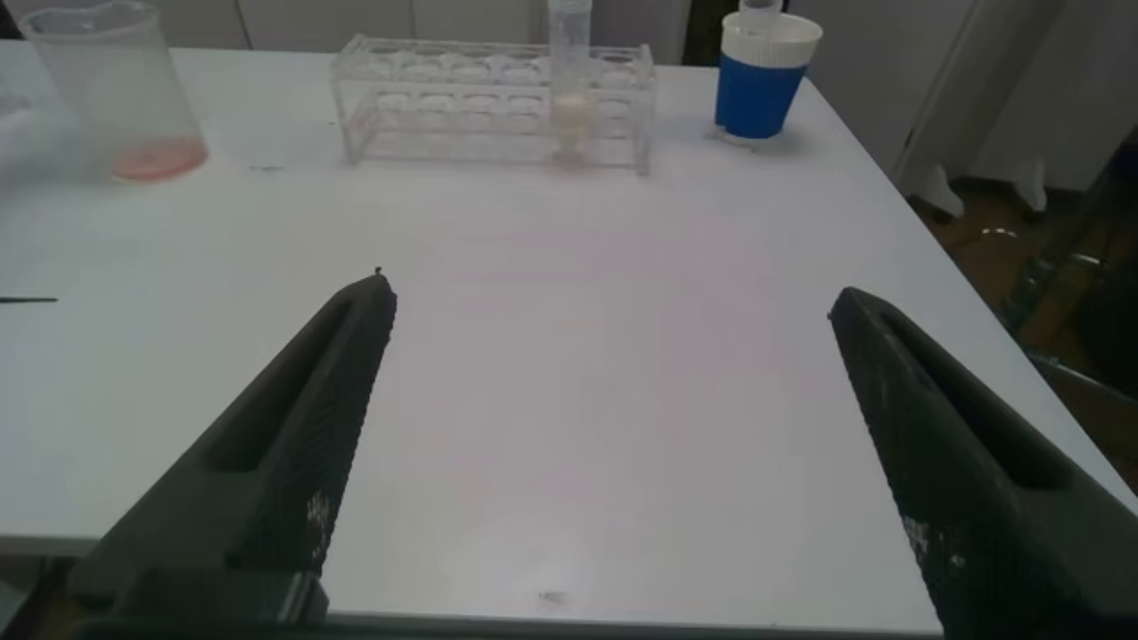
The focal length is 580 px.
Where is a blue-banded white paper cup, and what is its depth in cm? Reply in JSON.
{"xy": [765, 61], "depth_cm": 44.4}
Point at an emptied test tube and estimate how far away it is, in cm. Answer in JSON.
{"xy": [562, 121], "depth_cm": 43.8}
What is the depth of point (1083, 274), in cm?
145.6
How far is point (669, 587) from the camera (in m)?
0.220
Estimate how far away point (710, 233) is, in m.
0.397
